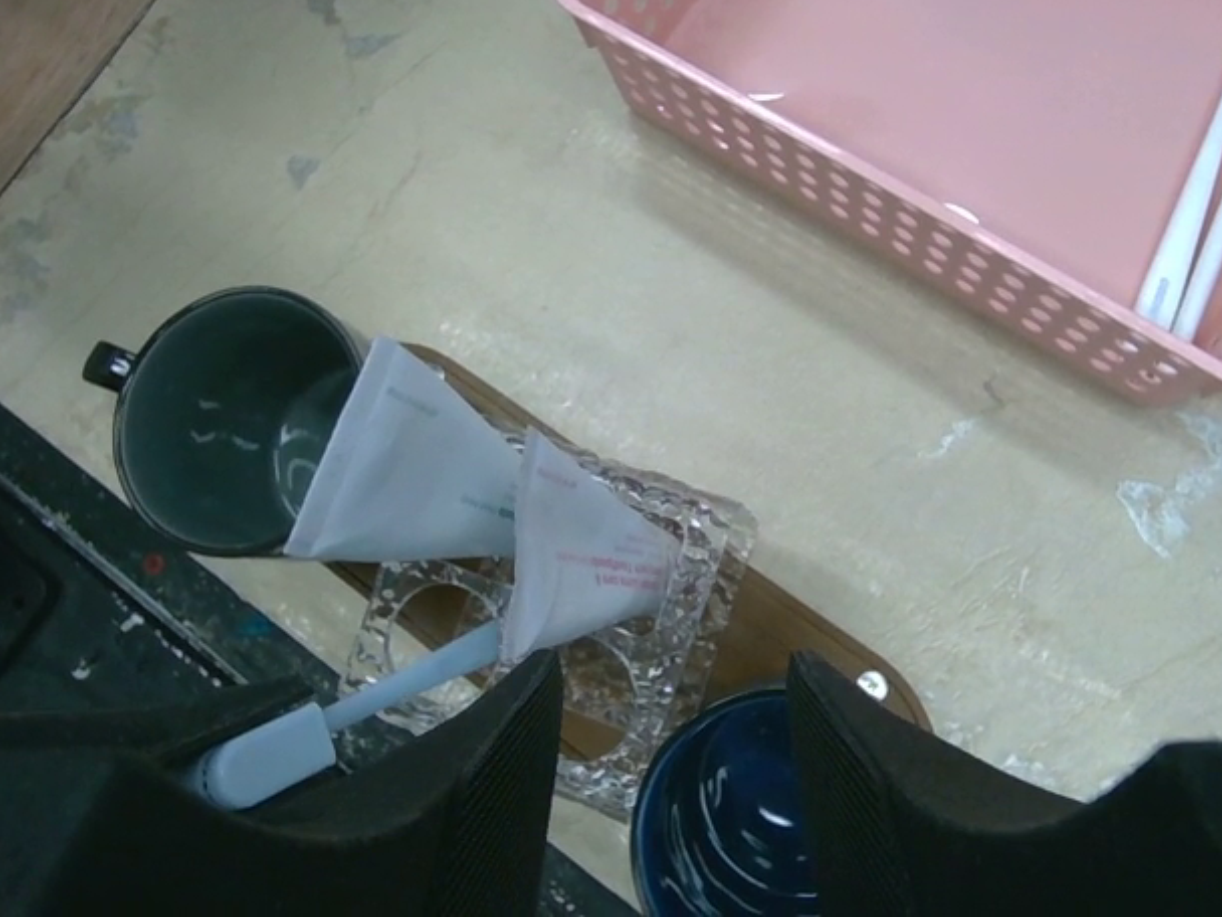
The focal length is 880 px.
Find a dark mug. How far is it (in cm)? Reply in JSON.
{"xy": [232, 389], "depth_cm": 32.6}
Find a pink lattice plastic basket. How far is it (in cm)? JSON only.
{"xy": [959, 97], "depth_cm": 38.1}
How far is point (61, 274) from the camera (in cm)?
43.8
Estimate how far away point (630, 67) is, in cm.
34.7
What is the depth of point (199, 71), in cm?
44.5
